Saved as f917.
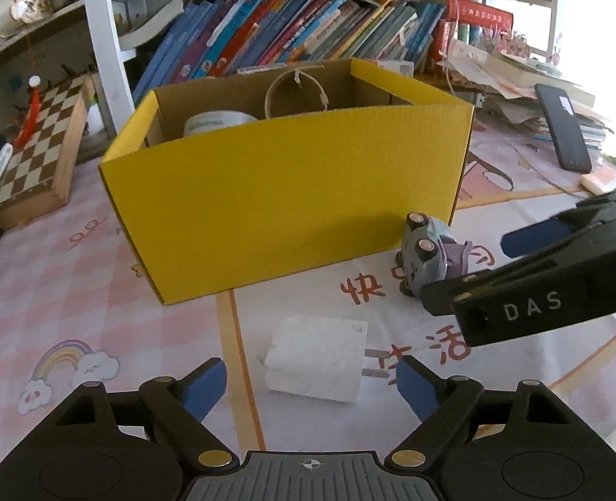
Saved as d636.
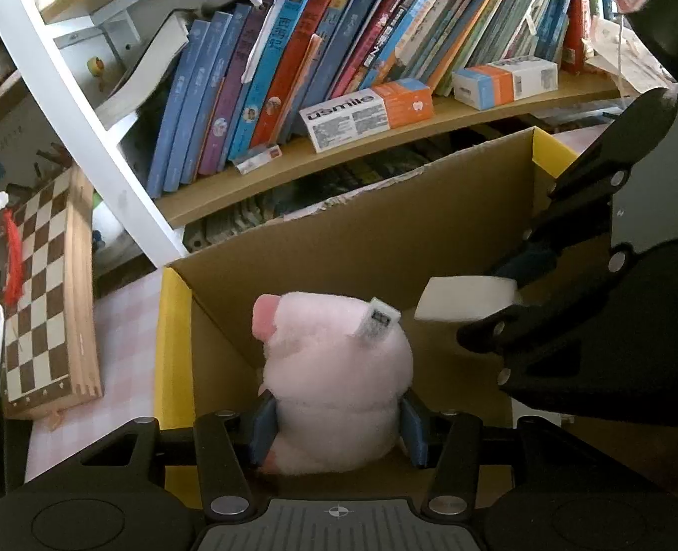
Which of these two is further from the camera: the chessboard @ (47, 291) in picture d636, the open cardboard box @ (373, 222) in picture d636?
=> The chessboard.
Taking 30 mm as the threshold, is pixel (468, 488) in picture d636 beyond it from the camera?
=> Yep.
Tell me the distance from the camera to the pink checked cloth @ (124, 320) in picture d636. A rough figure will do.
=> ~360 mm.
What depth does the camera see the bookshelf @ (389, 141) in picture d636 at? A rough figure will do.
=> ~393 mm.
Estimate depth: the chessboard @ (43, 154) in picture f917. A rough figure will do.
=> ~351 mm.
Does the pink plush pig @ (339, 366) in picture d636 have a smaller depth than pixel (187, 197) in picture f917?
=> Yep.
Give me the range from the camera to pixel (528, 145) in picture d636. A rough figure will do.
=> ~196 mm.
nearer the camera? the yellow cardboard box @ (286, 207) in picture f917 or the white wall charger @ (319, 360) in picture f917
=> The white wall charger.
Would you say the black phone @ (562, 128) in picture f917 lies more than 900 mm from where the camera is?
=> Nope.
